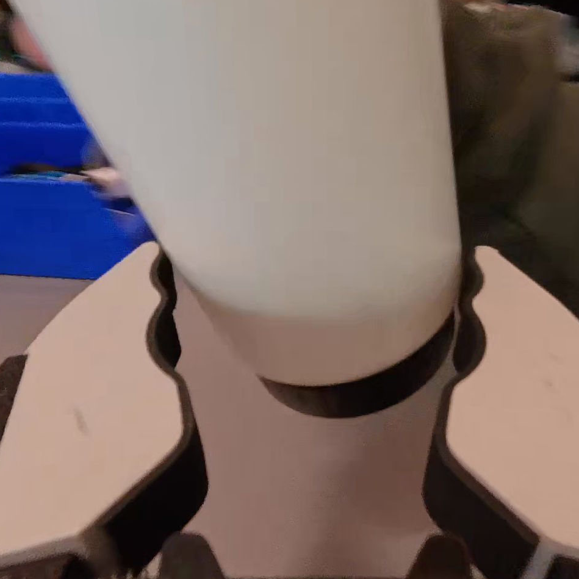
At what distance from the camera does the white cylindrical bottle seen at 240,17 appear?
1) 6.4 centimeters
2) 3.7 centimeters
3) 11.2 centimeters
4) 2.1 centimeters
1
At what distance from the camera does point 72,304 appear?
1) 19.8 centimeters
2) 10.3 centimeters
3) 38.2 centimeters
2
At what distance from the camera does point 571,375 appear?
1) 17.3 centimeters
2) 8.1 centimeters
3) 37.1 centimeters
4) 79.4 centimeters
2
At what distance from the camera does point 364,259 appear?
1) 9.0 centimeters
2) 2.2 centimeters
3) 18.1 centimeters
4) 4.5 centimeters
1
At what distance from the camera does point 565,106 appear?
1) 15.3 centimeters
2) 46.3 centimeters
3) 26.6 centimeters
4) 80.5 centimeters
3
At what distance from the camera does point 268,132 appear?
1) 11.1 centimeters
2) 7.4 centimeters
2
